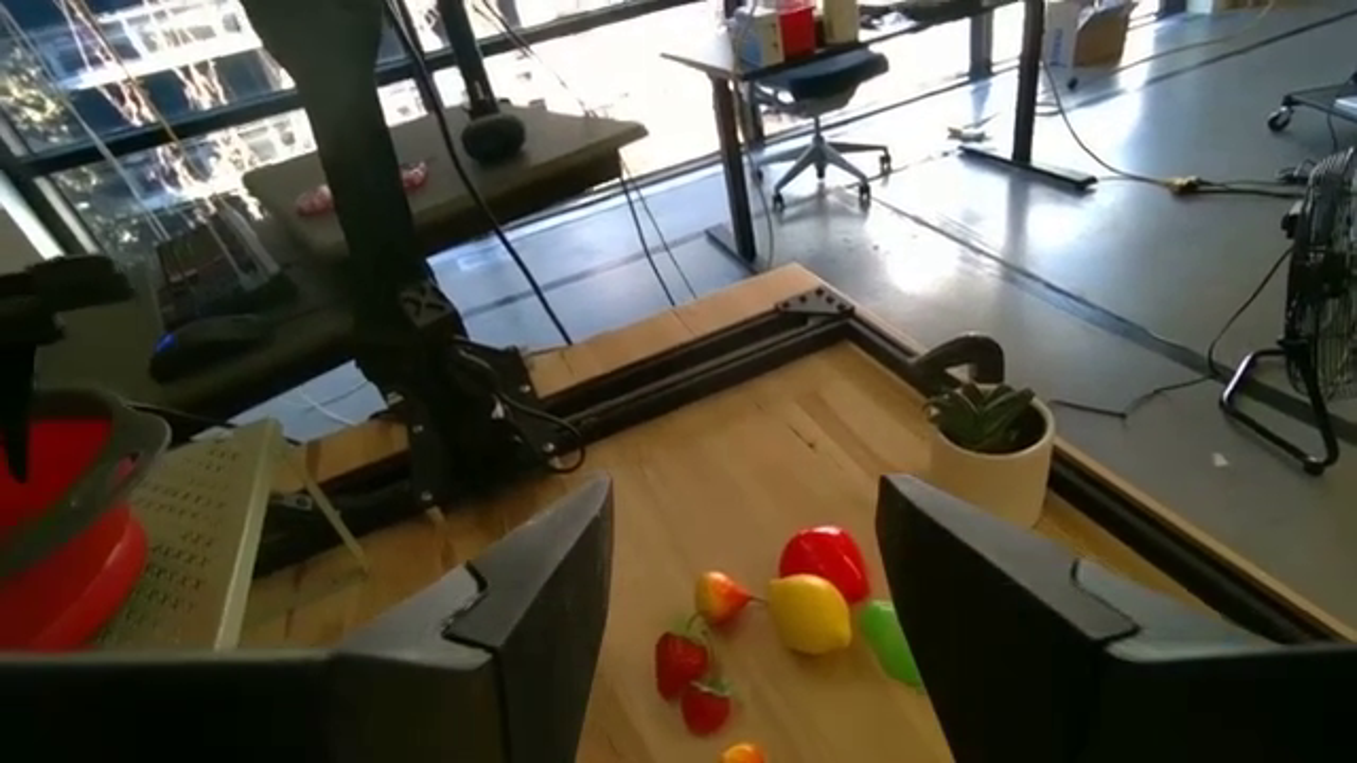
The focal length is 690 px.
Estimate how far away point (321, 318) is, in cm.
79.0
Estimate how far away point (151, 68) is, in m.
2.72
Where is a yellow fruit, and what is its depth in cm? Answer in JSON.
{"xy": [808, 607], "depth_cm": 40.0}
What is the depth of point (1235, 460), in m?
1.51
